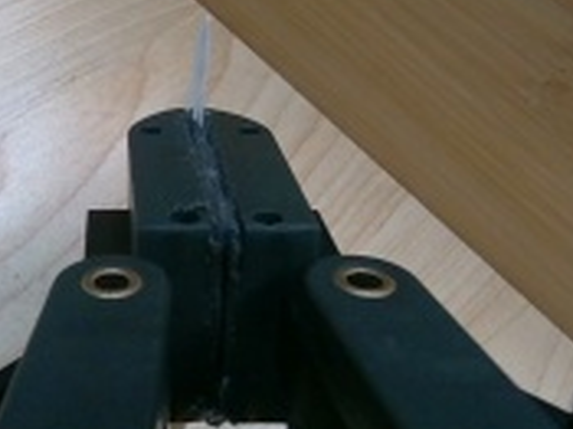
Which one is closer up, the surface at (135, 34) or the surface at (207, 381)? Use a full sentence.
Comparing the surface at (135, 34) and the surface at (207, 381), the smaller distance from the camera belongs to the surface at (207, 381).
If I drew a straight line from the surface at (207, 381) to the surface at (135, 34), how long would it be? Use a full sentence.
A straight line from the surface at (207, 381) to the surface at (135, 34) would be 0.140 m long.
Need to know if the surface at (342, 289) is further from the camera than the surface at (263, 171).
No.
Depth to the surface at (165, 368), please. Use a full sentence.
The range from the camera to the surface at (165, 368) is 0.067 m.
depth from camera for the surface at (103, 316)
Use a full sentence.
The surface at (103, 316) appears at a camera distance of 0.072 m.
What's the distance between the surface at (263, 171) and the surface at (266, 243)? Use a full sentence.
The surface at (266, 243) lies at a distance from the surface at (263, 171) of about 0.018 m.
